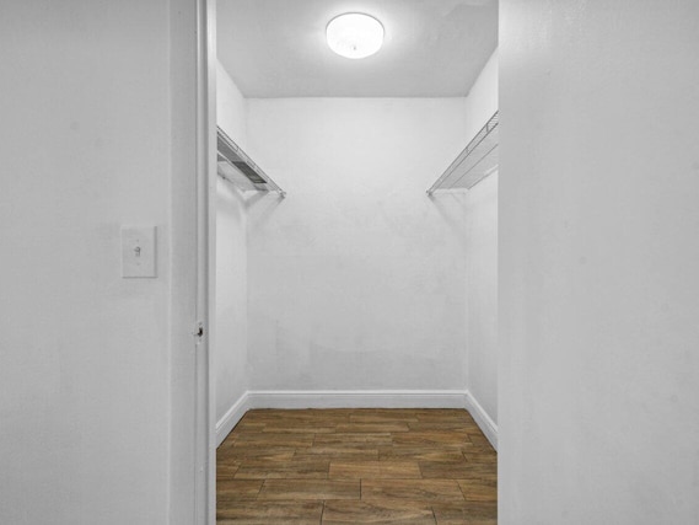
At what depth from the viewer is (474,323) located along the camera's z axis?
2.92 metres

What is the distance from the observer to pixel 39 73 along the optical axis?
101cm

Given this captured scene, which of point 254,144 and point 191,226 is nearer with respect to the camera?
point 191,226

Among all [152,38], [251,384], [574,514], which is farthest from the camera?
[251,384]

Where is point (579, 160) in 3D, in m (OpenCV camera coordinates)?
(0.43, -0.19, 0.80)

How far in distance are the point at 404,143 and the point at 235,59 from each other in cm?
128

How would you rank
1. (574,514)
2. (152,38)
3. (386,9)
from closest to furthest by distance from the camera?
(574,514)
(152,38)
(386,9)

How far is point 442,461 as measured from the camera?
2.19 meters

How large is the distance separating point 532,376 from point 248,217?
8.18 ft

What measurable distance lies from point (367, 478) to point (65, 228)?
1.67 metres

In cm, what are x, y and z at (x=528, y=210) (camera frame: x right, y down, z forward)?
(43, -12, 102)

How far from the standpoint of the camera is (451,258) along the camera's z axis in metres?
3.12

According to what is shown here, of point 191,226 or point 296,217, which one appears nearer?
point 191,226

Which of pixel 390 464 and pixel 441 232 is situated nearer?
pixel 390 464

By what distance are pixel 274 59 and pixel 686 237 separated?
249 centimetres

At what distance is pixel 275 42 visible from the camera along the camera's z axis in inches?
92.6

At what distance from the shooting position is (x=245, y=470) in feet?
6.91

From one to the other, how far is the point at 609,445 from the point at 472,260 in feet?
7.61

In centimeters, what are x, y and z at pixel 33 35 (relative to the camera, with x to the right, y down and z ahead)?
(-76, -55, 101)

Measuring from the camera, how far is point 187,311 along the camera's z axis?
1.02 metres

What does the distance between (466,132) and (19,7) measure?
266cm

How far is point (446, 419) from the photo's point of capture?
2833 mm

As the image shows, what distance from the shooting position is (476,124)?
2829 millimetres
